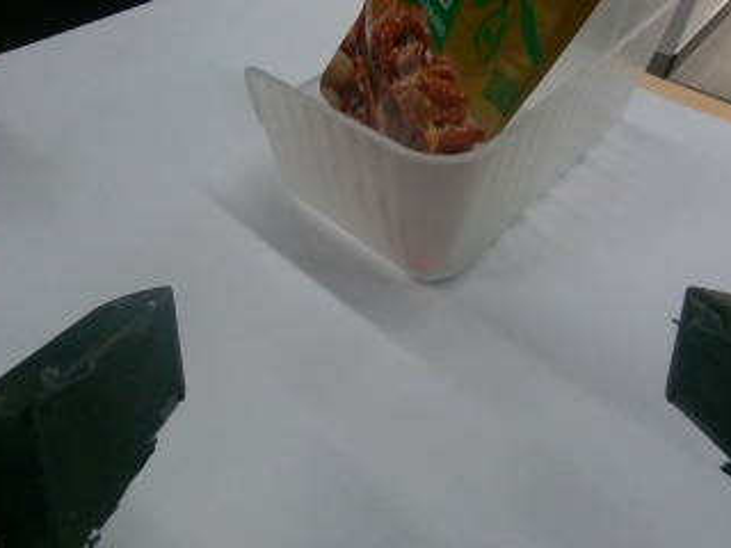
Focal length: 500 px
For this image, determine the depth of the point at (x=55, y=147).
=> 35.5 cm.
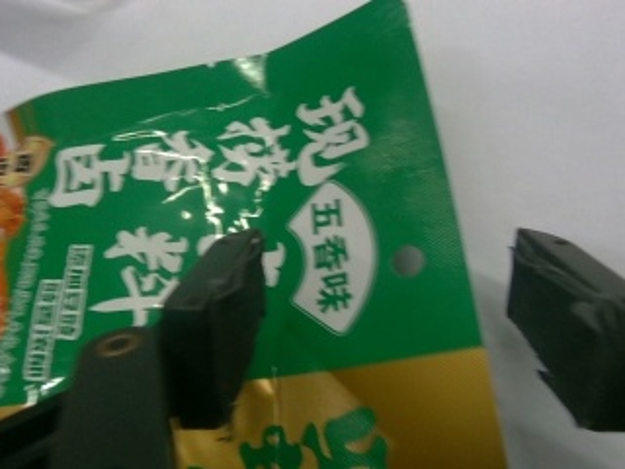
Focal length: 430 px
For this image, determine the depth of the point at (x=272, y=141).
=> 13.0 cm.
